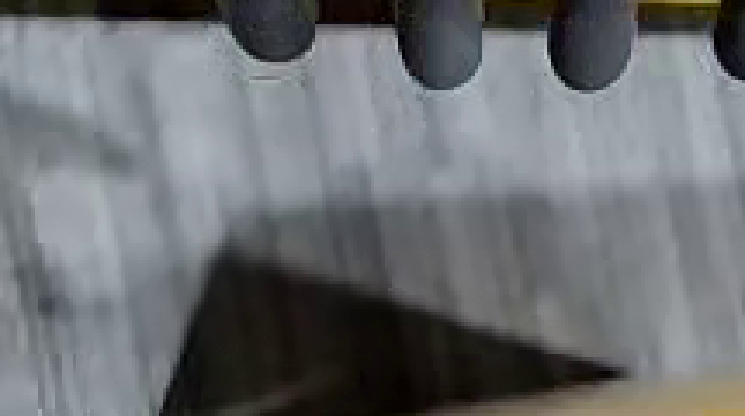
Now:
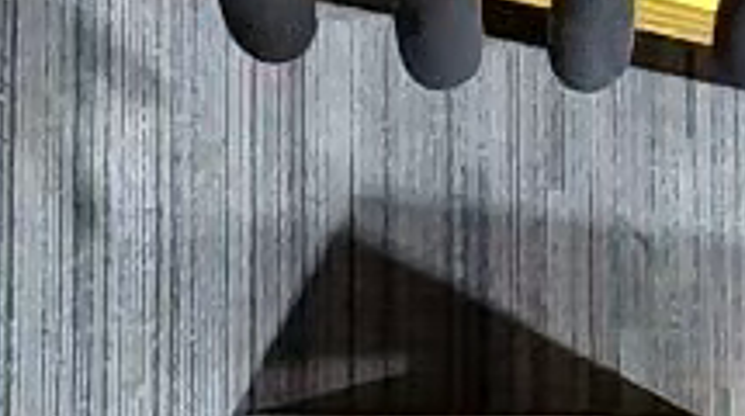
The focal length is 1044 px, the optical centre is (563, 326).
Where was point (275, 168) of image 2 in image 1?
[137, 203]
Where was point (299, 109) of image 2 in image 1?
[153, 136]
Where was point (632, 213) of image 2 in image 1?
[527, 178]
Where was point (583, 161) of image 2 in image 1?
[466, 136]
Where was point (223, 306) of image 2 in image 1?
[108, 357]
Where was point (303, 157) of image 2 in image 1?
[165, 186]
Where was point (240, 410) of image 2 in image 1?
out of view
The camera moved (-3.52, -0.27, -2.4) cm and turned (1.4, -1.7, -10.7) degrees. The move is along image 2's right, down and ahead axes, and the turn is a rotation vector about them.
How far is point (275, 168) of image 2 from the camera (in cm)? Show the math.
Match in image 1: (137, 203)
Lens distortion: small
With the camera's turn undone = (137, 203) rotated by (-1.4, 1.7, 10.7) degrees = (201, 157)
Shift in x = 201 − 275 = -74 px
Pixels from centre = 201 − 563 = -362 px
Depth = (focal length × move right − pixels from centre × move ahead) ÷ shift = (1044 × (-3.52) − (-362) × (-2.4)) ÷ (-74) = (-3674.88 − 868.8) ÷ (-74) = -4543.68 ÷ (-74) = 61.4 cm
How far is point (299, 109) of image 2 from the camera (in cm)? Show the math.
Match in image 1: (153, 136)
Lens distortion: small
With the camera's turn undone = (153, 136) rotated by (-1.4, 1.7, 10.7) degrees = (229, 95)
Shift in x = 229 − 299 = -70 px
Pixels from centre = 229 − 563 = -334 px
Depth = (focal length × move right − pixels from centre × move ahead) ÷ shift = (1044 × (-3.52) − (-334) × (-2.4)) ÷ (-70) = (-3674.88 − 801.6) ÷ (-70) = -4476.48 ÷ (-70) = 63.9 cm
